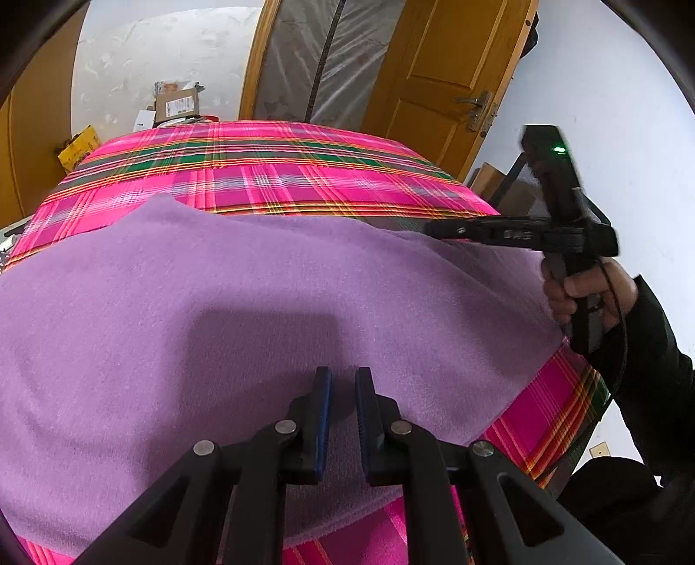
> Out of point x=436, y=284 and point x=206, y=375, which one is the farther away?
point x=436, y=284
> Who is nearer to the camera, point x=187, y=164 or point x=339, y=465?
point x=339, y=465
> Say the depth of point x=180, y=217. Report lengths in inches.
6.1
> How much further from the camera does point x=534, y=204 appear to be than point x=401, y=444? Report lengths in inches.
26.3
> How far off is point x=187, y=164 from point x=180, y=217? Report lengths in inches.
7.0
